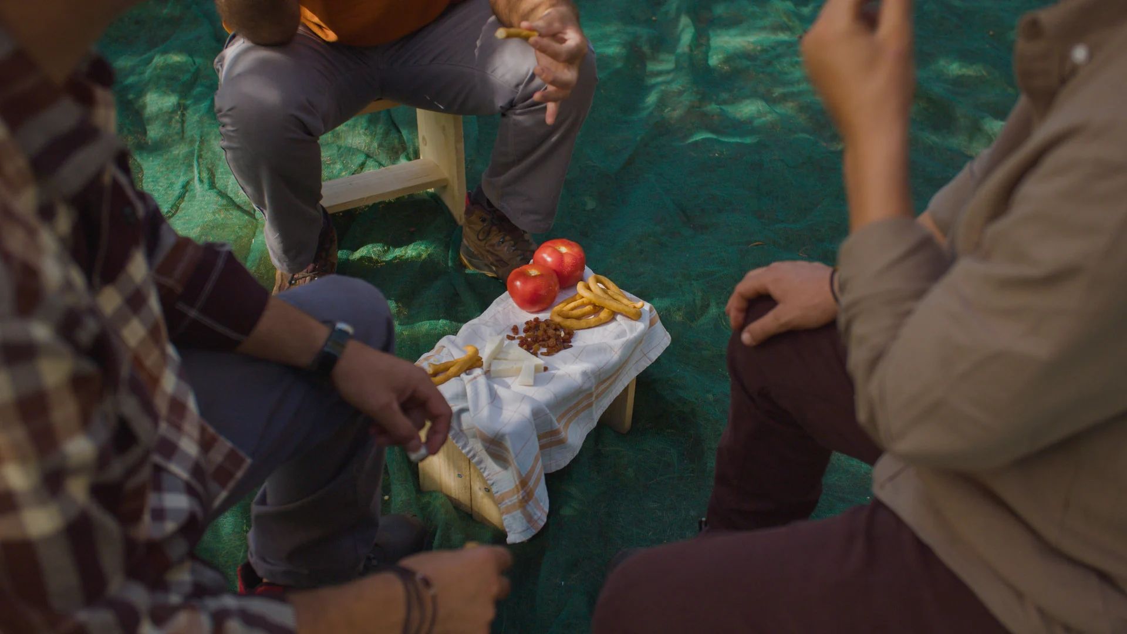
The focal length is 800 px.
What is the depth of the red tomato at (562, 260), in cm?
248.6
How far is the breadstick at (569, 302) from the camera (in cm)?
238.3
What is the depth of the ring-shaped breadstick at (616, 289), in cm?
245.6
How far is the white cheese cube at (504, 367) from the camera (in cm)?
212.1
